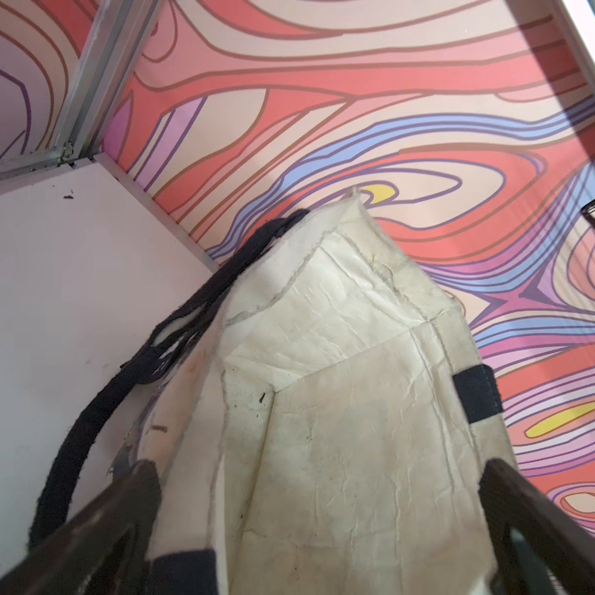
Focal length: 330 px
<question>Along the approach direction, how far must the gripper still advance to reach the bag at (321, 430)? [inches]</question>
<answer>Along where the gripper points, the separation between its tips and the bag is 6.4 inches.</answer>
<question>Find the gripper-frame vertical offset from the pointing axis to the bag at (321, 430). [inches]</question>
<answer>The up/down move of the end effector in its own frame that lines it up with the bag at (321, 430) is 6.4 inches down.</answer>
